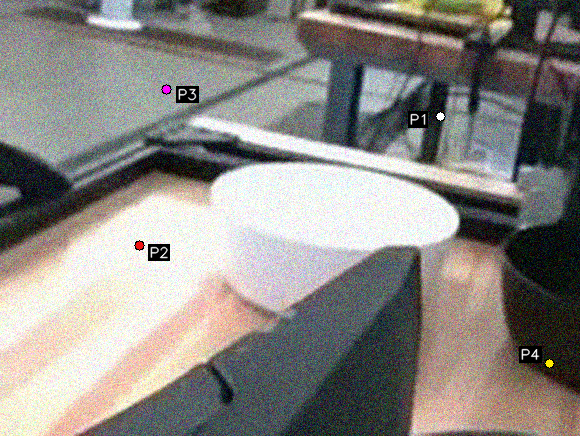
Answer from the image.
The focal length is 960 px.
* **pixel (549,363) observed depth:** 0.6 m
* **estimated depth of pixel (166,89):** 4.5 m
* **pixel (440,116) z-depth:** 2.2 m
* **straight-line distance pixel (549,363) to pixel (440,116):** 1.7 m
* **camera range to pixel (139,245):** 0.7 m
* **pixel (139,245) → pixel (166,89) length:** 3.9 m
